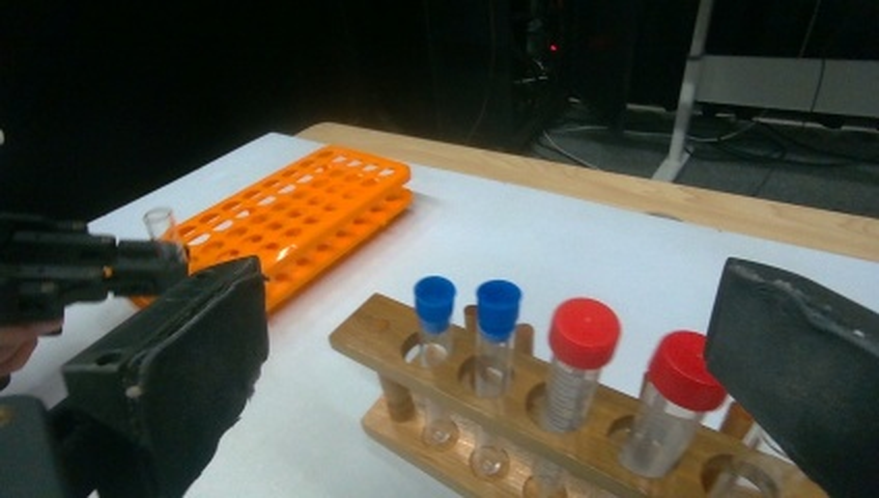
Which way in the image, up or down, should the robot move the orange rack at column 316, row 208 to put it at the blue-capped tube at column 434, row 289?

down

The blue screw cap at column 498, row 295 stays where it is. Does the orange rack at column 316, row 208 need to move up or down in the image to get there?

down

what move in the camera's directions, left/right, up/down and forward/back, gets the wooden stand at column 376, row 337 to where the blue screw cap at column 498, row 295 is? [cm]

right: 5.0, up: 2.3 and back: 4.2

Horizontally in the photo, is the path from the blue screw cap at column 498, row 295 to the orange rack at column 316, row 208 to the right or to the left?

left

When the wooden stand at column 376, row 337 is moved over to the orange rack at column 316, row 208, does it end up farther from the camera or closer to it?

farther

